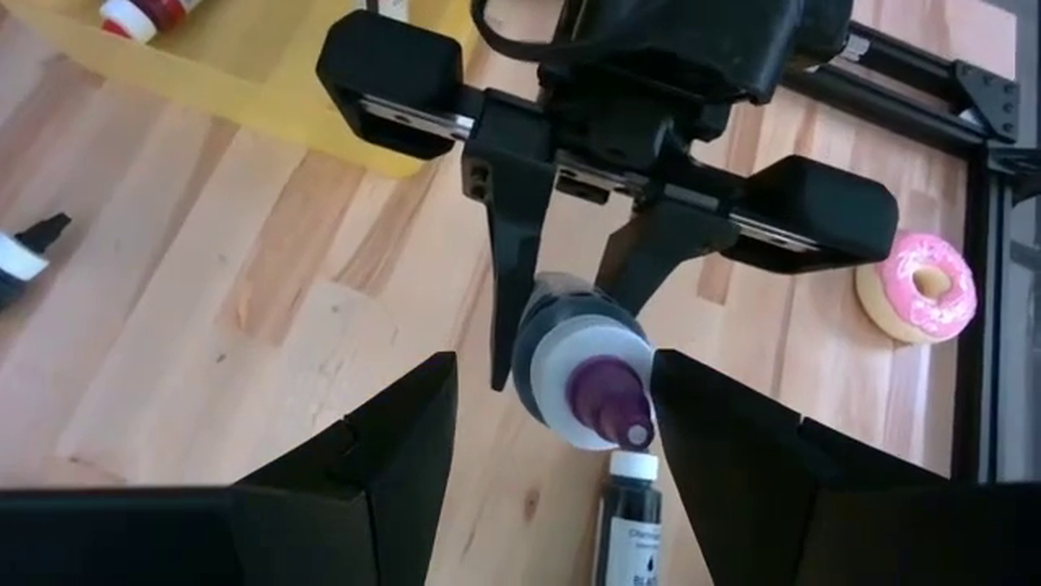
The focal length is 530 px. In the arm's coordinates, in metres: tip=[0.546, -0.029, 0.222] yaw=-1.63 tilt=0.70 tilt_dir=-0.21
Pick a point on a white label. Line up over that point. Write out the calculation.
White label: pixel (635, 546)
Where the gripper would land: (570, 378)
Error right in the picture ≈ 0.077 m
Error up in the picture ≈ -0.057 m
Picture right, in the arm's axes = (cos(yaw), sin(yaw)) = (cos(-1.63), sin(-1.63)) = (-0.059, -0.998)
Picture up, in the arm's axes = (-sin(yaw), cos(yaw)) = (0.998, -0.059)
Move = error right · picture right + error up · picture up = 0.077 · (-0.059, -0.998) + (-0.057) · (0.998, -0.059) = (-0.061, -0.073) m
Goal = tip + move = (0.546, -0.029) + (-0.061, -0.073) = (0.485, -0.102) m
Distance to move = √((-0.061)² + (-0.073)²) = 0.095 m
Already lined up (within 0.02 m)? 0.095 ≥ 0.02, so no
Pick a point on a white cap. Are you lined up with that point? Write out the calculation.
White cap: pixel (635, 464)
Where the gripper would land: (570, 378)
Error right in the picture ≈ 0.081 m
Error up in the picture ≈ -0.014 m
Picture right, in the arm's axes = (cos(yaw), sin(yaw)) = (cos(-1.63), sin(-1.63)) = (-0.059, -0.998)
Picture up, in the arm's axes = (-sin(yaw), cos(yaw)) = (0.998, -0.059)
Move = error right · picture right + error up · picture up = 0.081 · (-0.059, -0.998) + (-0.014) · (0.998, -0.059) = (-0.019, -0.080) m
Goal = tip + move = (0.546, -0.029) + (-0.019, -0.080) = (0.527, -0.109) m
Distance to move = √((-0.019)² + (-0.080)²) = 0.082 m
Lined up (within 0.02 m)? 0.082 ≥ 0.02, so no
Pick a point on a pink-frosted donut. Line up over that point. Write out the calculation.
Pink-frosted donut: pixel (916, 290)
Where the gripper would land: (570, 378)
Error right in the picture ≈ 0.297 m
Error up in the picture ≈ 0.102 m
Picture right, in the arm's axes = (cos(yaw), sin(yaw)) = (cos(-1.63), sin(-1.63)) = (-0.059, -0.998)
Picture up, in the arm's axes = (-sin(yaw), cos(yaw)) = (0.998, -0.059)
Move = error right · picture right + error up · picture up = 0.297 · (-0.059, -0.998) + 0.102 · (0.998, -0.059) = (0.084, -0.302) m
Goal = tip + move = (0.546, -0.029) + (0.084, -0.302) = (0.630, -0.331) m
Distance to move = √(0.084² + (-0.302)²) = 0.313 m
Already lined up (within 0.02 m)? 0.313 ≥ 0.02, so no
